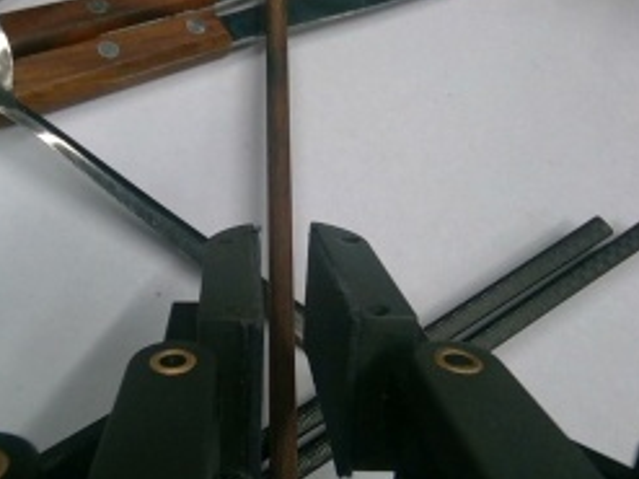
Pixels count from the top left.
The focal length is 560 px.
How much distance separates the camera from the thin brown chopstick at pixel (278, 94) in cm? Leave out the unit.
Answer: 16
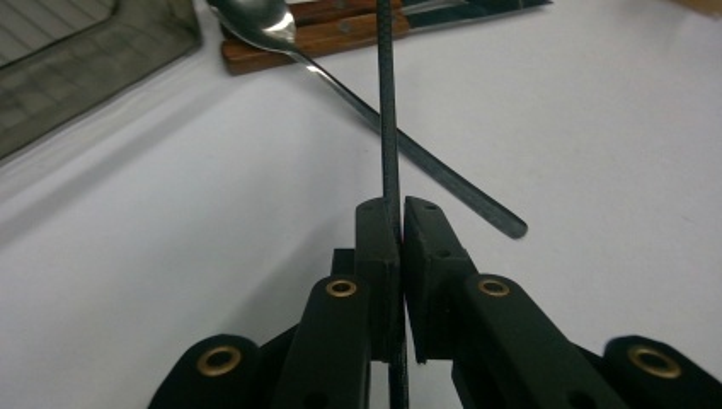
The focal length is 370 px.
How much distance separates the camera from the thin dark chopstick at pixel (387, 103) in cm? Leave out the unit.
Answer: 12
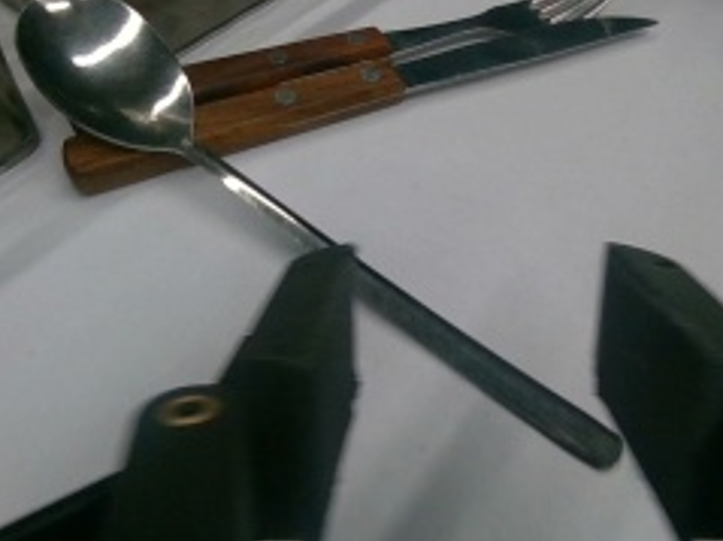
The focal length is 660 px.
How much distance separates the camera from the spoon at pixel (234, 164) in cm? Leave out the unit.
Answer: 19
